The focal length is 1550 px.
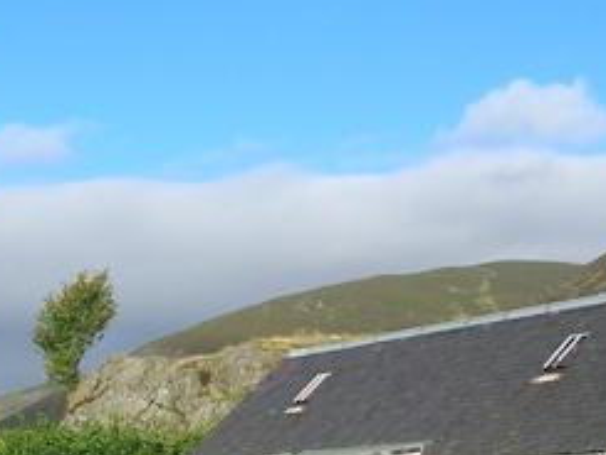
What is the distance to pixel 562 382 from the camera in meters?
27.9

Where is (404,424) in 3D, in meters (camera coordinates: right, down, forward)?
(1.99, 3.88, 30.55)

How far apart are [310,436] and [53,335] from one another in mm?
37603

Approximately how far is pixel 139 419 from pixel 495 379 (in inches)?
1084

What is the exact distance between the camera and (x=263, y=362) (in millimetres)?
56677

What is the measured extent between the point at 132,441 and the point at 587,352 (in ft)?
45.2

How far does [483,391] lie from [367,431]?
2957 millimetres

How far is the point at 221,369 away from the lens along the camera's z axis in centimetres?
5717

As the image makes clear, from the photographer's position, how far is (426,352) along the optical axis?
3394 cm

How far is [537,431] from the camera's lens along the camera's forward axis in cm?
2657

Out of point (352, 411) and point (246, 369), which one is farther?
point (246, 369)

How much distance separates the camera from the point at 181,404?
55831mm

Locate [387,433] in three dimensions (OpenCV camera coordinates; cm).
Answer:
(166, 409, 3064)

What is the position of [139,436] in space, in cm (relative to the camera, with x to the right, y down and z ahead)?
(-406, 520, 3833)

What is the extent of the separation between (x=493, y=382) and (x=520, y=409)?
6.49ft

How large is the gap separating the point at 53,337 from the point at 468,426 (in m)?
43.2

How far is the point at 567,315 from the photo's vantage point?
101 feet

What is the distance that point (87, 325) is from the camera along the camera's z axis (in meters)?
69.4

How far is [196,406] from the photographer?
55165mm
